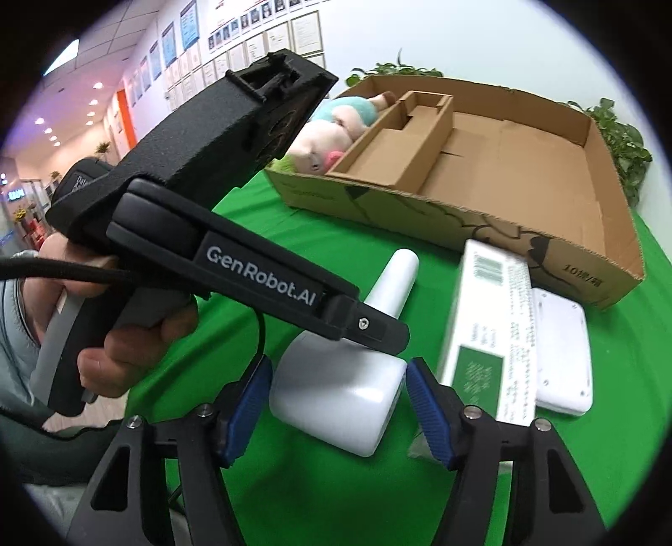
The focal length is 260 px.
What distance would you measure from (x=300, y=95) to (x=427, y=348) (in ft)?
0.55

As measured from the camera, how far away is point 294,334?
0.19 m

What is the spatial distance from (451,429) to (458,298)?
109 mm

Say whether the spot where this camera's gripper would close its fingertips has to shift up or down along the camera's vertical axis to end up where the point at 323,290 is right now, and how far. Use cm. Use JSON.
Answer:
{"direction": "up", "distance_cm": 3.7}

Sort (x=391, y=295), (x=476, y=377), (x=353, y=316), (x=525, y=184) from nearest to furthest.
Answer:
(x=353, y=316)
(x=476, y=377)
(x=391, y=295)
(x=525, y=184)

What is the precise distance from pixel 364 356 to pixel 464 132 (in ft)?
1.34

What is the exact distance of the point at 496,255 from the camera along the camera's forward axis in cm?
17.9

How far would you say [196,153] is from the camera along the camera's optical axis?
0.06 metres

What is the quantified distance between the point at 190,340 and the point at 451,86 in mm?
547

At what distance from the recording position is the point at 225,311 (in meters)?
0.22

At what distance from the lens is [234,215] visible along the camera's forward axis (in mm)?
361

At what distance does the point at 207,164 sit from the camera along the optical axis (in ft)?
0.22

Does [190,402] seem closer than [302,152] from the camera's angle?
Yes

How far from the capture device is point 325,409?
10.1 centimetres

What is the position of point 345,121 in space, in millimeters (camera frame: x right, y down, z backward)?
(11, -213, -271)

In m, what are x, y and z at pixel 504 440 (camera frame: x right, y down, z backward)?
(0.053, 0.047, -0.059)

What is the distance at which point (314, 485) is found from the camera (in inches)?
4.61

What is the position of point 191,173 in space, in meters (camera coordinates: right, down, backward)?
(-0.043, -0.036, -0.063)

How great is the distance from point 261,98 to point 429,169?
0.913ft

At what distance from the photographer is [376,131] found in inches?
11.50

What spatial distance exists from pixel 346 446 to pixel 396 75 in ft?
1.85

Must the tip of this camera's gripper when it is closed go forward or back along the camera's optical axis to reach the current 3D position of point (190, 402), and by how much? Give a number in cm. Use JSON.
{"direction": "forward", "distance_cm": 3.0}

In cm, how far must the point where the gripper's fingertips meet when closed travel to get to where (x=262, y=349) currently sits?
7.6

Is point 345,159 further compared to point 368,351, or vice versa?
point 345,159

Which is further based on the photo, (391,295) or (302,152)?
(302,152)

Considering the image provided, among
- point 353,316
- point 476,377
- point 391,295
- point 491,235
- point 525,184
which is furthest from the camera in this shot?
point 525,184

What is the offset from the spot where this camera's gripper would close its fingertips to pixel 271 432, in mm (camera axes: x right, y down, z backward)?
(-41, 51, -13)
